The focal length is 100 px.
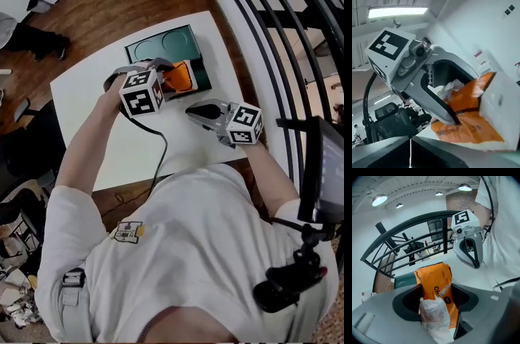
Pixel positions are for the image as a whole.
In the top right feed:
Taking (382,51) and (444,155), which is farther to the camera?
(382,51)

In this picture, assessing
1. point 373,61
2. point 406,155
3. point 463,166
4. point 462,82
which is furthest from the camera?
point 462,82

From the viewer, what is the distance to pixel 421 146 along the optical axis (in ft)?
0.275

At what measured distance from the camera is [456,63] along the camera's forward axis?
0.623ft

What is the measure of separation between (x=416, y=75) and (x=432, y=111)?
0.063 meters

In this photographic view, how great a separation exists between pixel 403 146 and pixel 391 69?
4.12 inches

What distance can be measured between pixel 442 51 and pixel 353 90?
0.263m

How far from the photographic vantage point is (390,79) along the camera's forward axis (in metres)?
0.151

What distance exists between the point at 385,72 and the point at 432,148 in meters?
0.118

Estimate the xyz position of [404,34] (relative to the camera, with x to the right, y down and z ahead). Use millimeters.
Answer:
(-50, -84, 162)

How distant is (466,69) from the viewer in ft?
0.614

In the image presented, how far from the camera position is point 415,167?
0.301ft

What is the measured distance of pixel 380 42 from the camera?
15.0 cm

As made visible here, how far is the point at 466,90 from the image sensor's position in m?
0.146

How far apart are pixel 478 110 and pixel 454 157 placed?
68 mm

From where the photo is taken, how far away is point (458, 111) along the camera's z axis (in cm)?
14.2

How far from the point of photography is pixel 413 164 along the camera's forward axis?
0.309ft

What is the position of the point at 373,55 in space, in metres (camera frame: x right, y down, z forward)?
(-0.096, -0.046, 0.142)

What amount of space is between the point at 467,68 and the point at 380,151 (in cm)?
17.7

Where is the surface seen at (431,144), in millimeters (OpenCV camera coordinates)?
(-2, 54, 88)

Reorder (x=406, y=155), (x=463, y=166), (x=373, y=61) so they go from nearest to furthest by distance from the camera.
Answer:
(x=463, y=166) → (x=406, y=155) → (x=373, y=61)

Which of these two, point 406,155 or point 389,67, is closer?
point 406,155

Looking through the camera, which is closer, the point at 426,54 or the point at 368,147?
the point at 368,147
